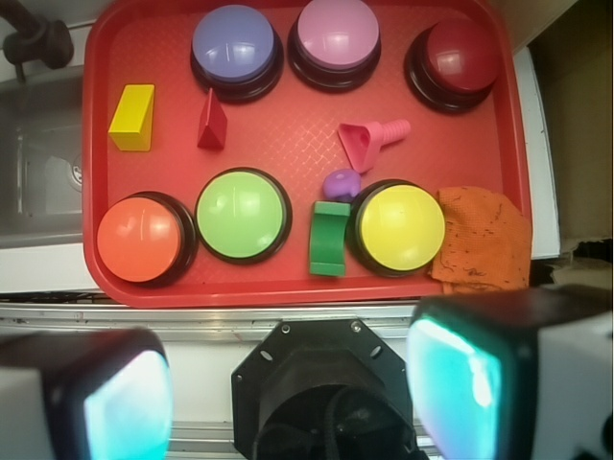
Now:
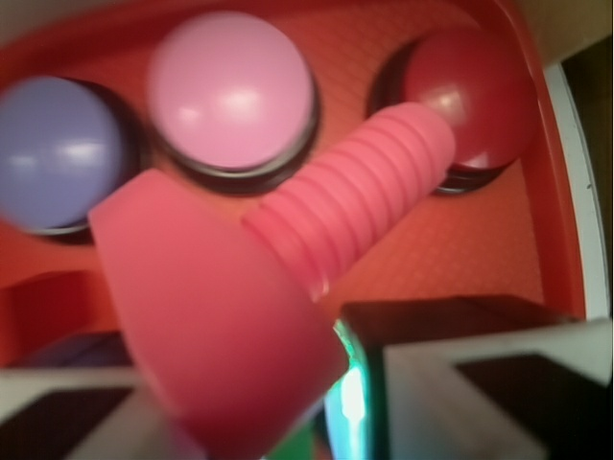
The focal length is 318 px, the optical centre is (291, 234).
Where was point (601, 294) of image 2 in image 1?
[548, 203]
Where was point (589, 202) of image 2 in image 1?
[542, 142]
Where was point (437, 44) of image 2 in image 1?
[447, 26]
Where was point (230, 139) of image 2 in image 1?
[335, 53]
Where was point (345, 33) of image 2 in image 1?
[399, 18]
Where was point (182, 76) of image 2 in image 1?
[316, 19]
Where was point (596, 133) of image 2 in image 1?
[550, 100]
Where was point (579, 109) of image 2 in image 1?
[540, 85]
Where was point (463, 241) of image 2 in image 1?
[454, 143]
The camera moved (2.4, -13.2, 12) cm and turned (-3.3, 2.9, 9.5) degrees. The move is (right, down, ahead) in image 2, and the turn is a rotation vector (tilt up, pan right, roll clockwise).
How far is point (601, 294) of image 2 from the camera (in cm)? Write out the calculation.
In image 1: (548, 203)
Lens distortion: too large to triangulate
Depth by eye: about 19.6 cm
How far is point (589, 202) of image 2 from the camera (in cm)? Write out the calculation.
In image 1: (542, 142)
Lens distortion: too large to triangulate
Depth by eye: about 19.3 cm
